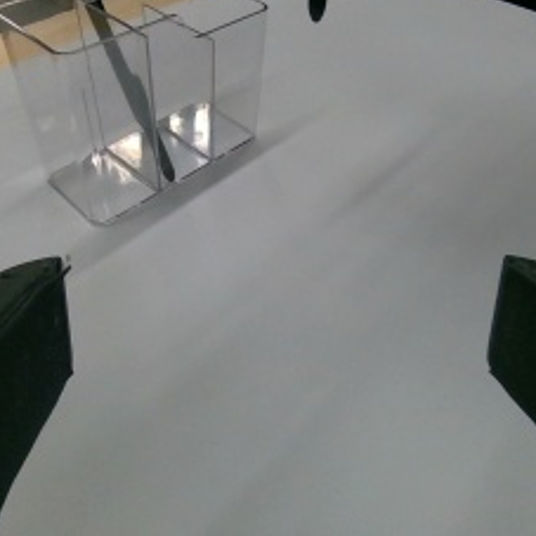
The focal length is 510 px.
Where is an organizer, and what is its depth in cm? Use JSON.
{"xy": [138, 72], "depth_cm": 23.7}
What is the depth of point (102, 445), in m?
0.203
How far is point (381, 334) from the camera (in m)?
0.241
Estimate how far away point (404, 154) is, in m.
0.333
